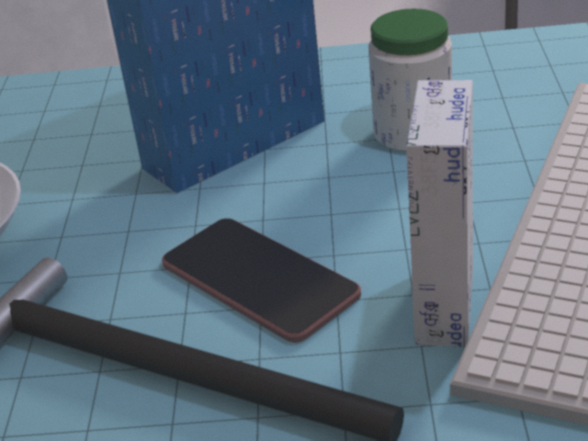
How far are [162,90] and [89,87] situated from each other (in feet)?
0.893

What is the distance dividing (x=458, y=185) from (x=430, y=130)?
0.039 m

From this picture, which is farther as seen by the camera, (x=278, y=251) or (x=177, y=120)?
(x=177, y=120)

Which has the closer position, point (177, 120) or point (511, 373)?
point (511, 373)

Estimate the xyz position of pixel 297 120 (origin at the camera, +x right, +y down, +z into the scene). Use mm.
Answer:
(3, -95, 1019)

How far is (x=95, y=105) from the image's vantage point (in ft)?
3.670

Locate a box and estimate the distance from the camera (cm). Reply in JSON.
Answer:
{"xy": [441, 210], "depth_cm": 69.6}

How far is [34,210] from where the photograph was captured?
963mm

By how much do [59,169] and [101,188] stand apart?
0.203 feet

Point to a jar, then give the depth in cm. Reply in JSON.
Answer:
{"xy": [400, 67], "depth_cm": 92.8}

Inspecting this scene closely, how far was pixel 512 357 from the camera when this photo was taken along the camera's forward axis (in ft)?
2.373

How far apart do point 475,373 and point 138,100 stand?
0.403 metres

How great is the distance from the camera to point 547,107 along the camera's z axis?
102.4cm

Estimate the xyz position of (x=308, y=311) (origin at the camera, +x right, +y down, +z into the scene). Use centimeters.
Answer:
(1.1, 6.8, 79.7)

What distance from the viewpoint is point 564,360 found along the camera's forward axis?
0.716 metres

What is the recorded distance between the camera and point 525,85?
106.4cm

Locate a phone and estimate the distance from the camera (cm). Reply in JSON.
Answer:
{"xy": [262, 279], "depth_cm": 83.5}

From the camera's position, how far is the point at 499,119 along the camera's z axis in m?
1.015

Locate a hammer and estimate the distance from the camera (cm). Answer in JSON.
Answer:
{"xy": [163, 358], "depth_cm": 74.9}

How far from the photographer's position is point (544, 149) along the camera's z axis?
3.165 feet
